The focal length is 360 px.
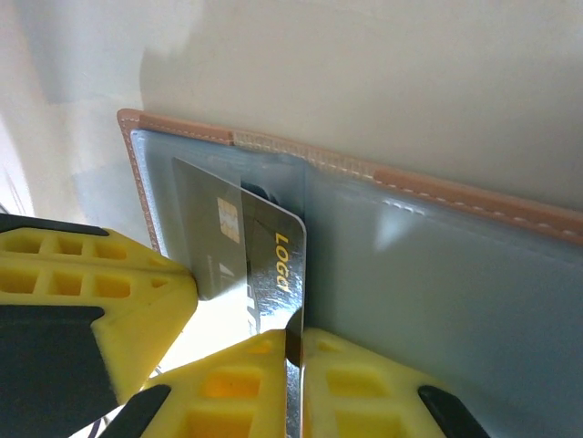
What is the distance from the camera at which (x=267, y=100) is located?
84mm

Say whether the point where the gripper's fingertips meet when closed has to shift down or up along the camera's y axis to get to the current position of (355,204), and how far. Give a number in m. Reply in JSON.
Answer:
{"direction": "up", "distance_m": 0.037}

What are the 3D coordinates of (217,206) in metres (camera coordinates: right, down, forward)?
(-0.021, -0.003, 0.101)

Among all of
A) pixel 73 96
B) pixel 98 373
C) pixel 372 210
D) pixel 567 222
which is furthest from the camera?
pixel 73 96

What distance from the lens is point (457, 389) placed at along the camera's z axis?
0.08 metres

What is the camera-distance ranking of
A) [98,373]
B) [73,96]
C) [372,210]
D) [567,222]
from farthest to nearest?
1. [73,96]
2. [98,373]
3. [372,210]
4. [567,222]

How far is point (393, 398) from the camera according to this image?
60 mm

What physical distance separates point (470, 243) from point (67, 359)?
9.9cm

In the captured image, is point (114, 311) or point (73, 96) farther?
point (73, 96)

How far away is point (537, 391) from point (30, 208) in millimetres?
398

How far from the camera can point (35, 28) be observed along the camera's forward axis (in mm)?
162

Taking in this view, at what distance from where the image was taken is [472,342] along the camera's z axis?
0.07 meters

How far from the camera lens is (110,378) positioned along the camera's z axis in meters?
0.10

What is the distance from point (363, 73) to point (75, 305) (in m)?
0.09

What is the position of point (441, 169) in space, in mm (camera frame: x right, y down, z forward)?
(27, -9, 63)

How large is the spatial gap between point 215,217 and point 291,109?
0.133ft

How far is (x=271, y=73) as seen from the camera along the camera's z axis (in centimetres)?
8.0

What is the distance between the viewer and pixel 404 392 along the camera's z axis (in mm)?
61

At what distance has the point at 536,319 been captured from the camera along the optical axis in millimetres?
60

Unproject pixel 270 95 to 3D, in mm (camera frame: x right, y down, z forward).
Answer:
(-5, -29, 83)

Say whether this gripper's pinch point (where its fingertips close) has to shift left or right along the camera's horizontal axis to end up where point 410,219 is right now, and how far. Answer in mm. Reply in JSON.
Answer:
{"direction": "right", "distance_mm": 22}

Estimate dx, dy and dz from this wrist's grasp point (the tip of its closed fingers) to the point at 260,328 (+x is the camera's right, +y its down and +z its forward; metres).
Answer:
(-0.010, -0.001, 0.014)

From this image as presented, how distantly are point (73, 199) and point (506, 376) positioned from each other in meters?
0.24

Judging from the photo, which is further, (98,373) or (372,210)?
(98,373)

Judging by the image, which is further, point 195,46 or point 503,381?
point 195,46

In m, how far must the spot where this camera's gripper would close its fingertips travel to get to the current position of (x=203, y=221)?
0.05

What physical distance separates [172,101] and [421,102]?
79mm
